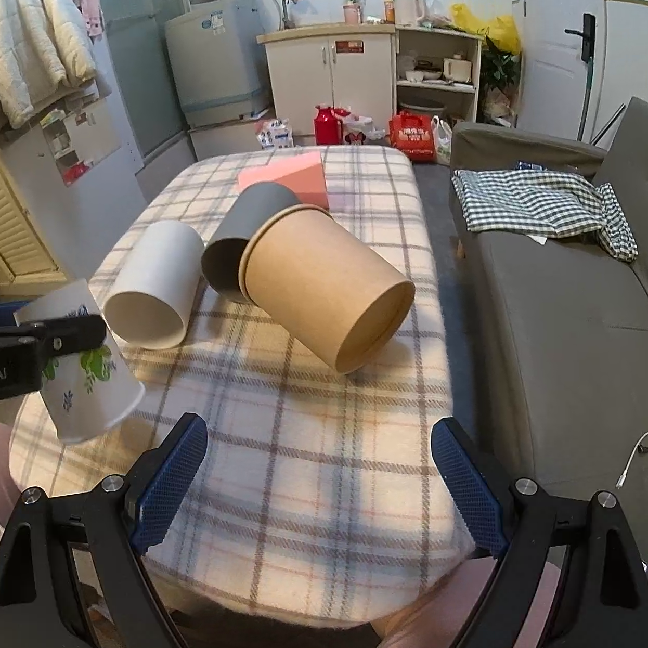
Suppose this photo were printed on window glass so it reads correctly from indoors. Seen from indoors, is the white cup at column 148, row 307 to the right or left of the brown kraft-paper cup at column 304, row 269? left
From the camera's view, which of the two is not the rightmost: the white cup at column 148, row 307 or the brown kraft-paper cup at column 304, row 269? the white cup
